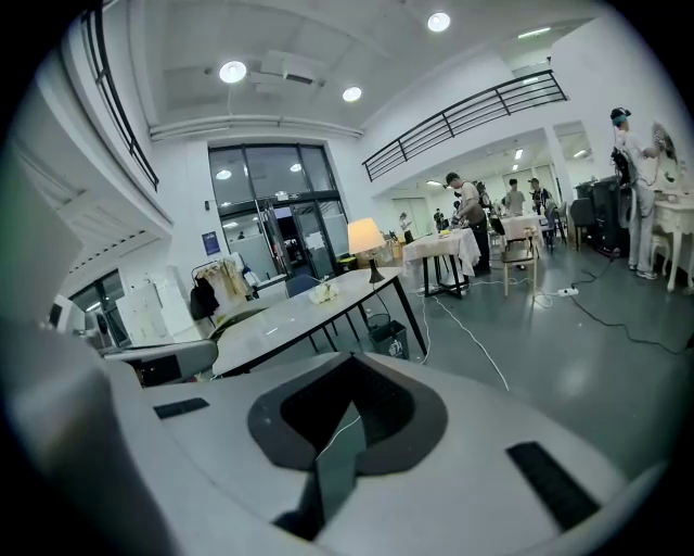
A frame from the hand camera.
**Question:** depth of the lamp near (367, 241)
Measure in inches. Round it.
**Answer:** Roughly 34in

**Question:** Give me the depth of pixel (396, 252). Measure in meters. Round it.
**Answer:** Roughly 5.36m

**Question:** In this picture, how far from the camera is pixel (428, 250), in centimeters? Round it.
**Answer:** Roughly 169cm

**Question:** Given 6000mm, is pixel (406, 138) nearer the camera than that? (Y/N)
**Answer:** Y

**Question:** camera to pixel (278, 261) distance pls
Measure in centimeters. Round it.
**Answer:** Roughly 381cm

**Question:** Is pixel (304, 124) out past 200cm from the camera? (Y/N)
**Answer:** Y

